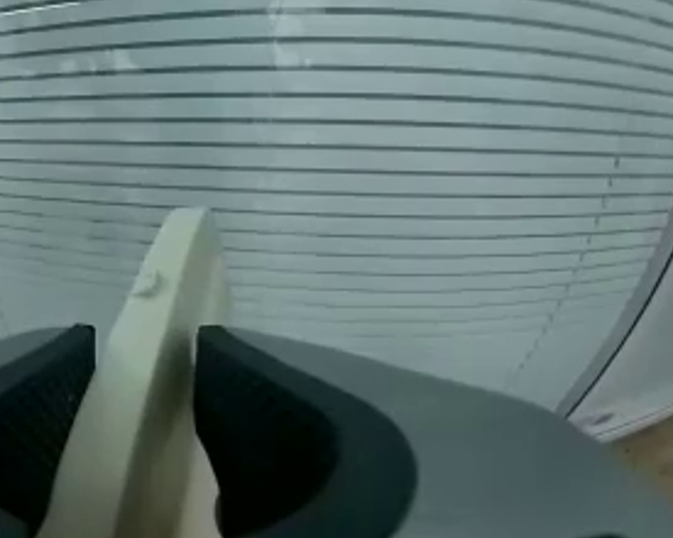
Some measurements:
> Camera-to-surface at (77, 67) range? Give it in millimeters.
217
> Camera-to-surface at (57, 40) range? Give it in millimeters.
197
> Camera-to-surface at (329, 211) range? Give it in millimeters.
353
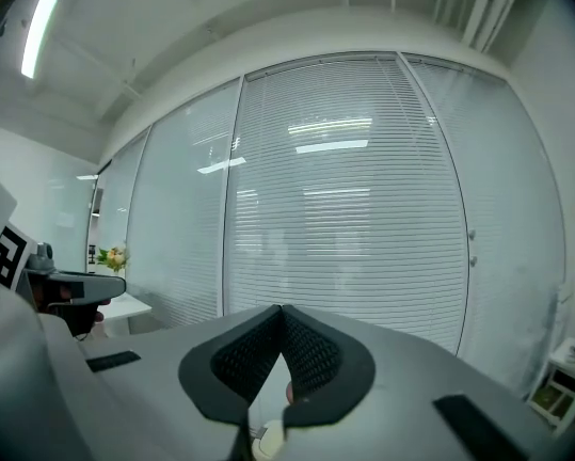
> Camera-to-surface at (169, 226) range? Give it in millimeters.
767
> Camera-to-surface at (204, 129) range? Give it in millimeters.
752
> Camera-to-surface at (168, 173) range? Give it in millimeters.
807
